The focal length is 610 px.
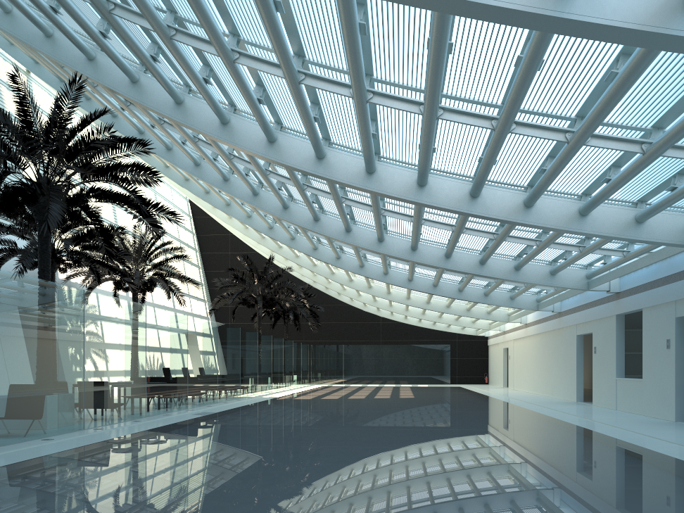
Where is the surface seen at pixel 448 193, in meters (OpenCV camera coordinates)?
(1.90, -1.10, 11.32)

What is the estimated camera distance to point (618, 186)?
931cm

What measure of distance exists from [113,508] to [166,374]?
10.6 m

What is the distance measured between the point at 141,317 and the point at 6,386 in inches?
200

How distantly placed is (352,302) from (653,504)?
120 feet

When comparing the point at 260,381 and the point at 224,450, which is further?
the point at 260,381

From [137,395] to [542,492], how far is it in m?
10.3

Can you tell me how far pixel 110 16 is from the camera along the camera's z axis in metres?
9.33

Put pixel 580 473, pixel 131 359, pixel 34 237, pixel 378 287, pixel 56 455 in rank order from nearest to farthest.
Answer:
1. pixel 580 473
2. pixel 56 455
3. pixel 131 359
4. pixel 34 237
5. pixel 378 287

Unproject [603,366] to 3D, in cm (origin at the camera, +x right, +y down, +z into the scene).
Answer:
(764, 320, 1760)

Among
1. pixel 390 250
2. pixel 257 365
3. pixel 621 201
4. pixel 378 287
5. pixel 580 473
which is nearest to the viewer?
pixel 580 473

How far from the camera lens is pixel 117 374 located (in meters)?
12.7

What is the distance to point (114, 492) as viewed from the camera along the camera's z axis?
5.71 m

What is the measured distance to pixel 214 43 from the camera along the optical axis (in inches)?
332

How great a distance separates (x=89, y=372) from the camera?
11.6m

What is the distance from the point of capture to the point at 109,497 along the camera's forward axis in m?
5.52

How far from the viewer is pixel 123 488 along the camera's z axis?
592cm

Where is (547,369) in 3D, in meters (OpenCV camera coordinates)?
(8.35, 4.54, 24.50)

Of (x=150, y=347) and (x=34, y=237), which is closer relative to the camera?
(x=150, y=347)

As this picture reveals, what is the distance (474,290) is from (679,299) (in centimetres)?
1023

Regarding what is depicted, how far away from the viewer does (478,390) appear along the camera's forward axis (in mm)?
31182

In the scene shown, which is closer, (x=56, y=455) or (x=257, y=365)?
(x=56, y=455)

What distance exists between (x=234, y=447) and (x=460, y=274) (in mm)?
12677
